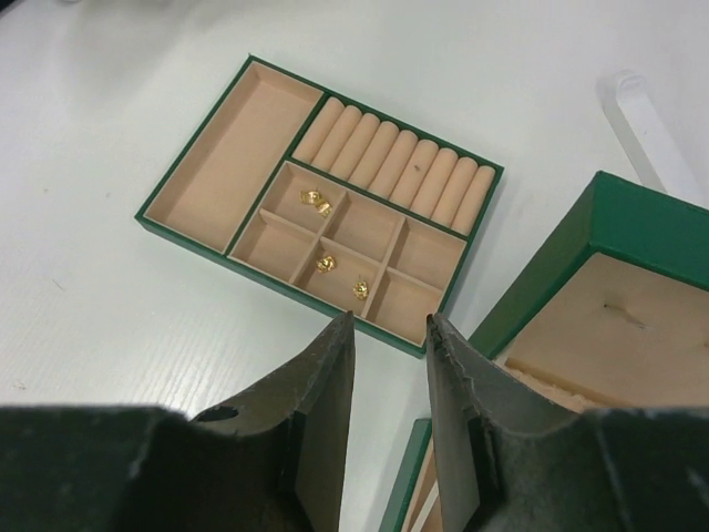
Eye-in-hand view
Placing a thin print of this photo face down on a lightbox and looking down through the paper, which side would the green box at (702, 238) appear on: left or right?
left
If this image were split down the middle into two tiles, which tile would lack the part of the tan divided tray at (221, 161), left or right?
right
